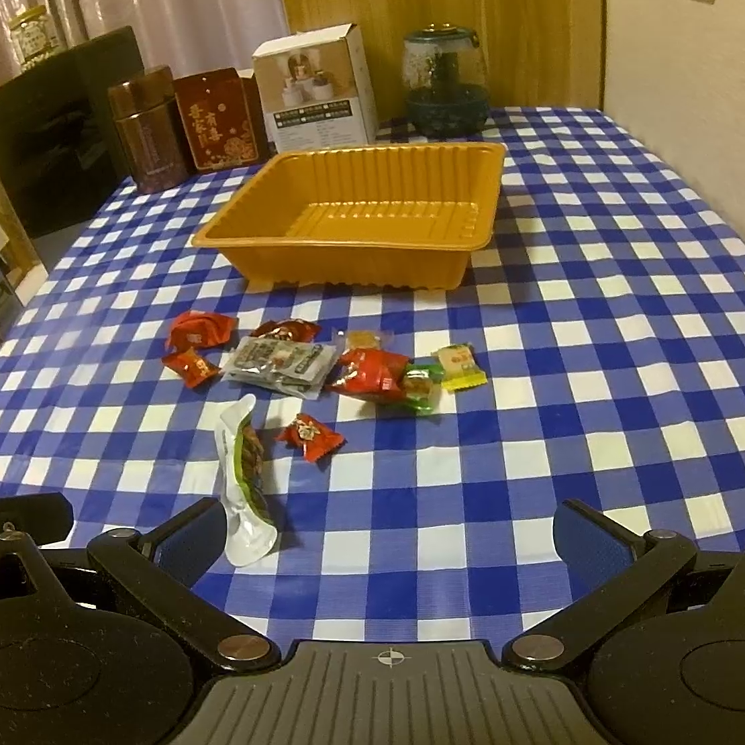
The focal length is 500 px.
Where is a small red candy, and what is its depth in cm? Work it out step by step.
Position in the image: (307, 434)
Opposite edges: (290, 424), (330, 452)
Span in pixels = sqrt((330 - 290)^2 + (452 - 424)^2) = 49 px
Actual span ≈ 3.3 cm
Distance = focal length * actual span / span in pixels = 500 * 3.3 / 49 = 33.7 cm
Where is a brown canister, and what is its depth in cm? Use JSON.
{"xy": [143, 104], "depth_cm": 61.1}
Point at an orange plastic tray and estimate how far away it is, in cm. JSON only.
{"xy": [404, 216], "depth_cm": 53.5}
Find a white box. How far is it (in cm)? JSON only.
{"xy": [315, 83], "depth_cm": 59.0}
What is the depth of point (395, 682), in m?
0.052
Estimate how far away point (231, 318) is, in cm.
44.4
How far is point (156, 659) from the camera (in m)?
0.051
